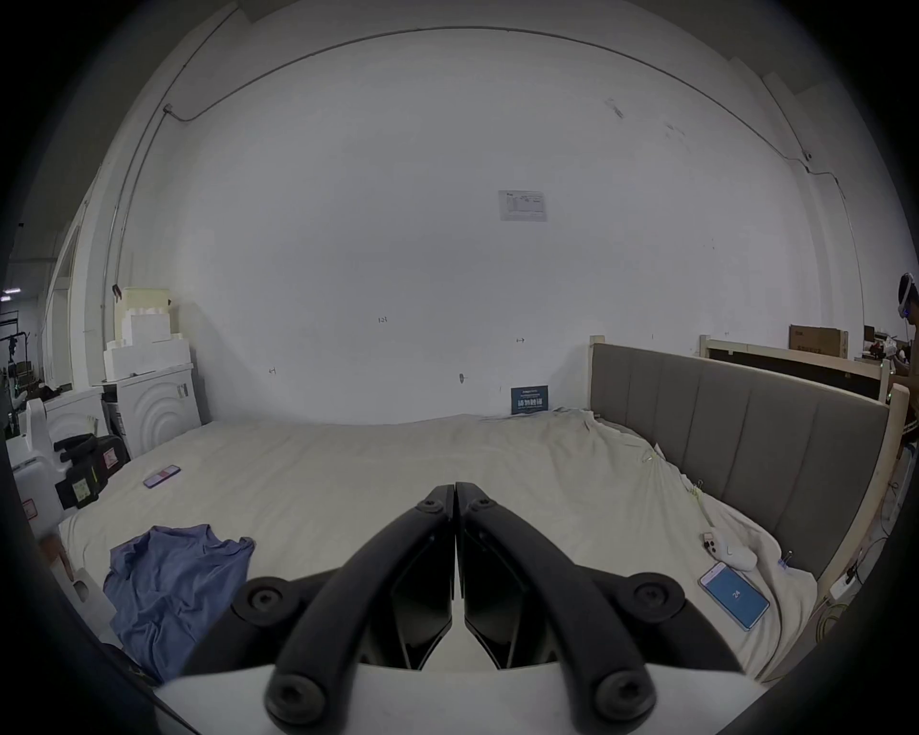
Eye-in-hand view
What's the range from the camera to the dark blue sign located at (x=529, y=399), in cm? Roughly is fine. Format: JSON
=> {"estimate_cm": 124}
